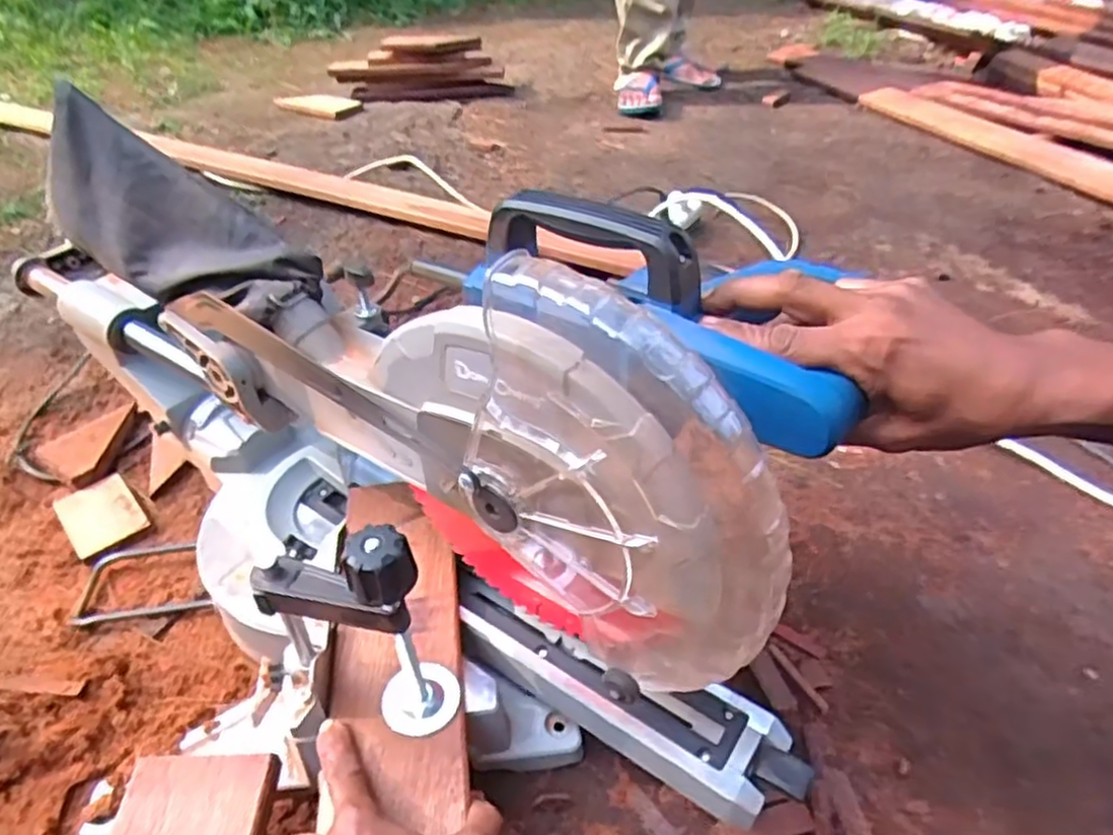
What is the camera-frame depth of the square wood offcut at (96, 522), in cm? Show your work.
Opposite edges: (63, 530), (136, 494)
True size parallel to the image plane ≈ 8.2 cm
Apparent size = √((136 − 63)² + (530 − 494)²) = 81 px
Focal length ≈ 720 px
Distance from the camera = focal length × true size ÷ apparent size = 720 × 8.2 ÷ 81 = 72.9 cm
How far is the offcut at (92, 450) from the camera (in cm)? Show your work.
Opposite edges: (35, 458), (136, 409)
True size parallel to the image plane ≈ 12.5 cm
Apparent size = √((136 − 35)² + (458 − 409)²) = 112 px
Distance from the camera = focal length × true size ÷ apparent size = 720 × 12.5 ÷ 112 = 80.4 cm
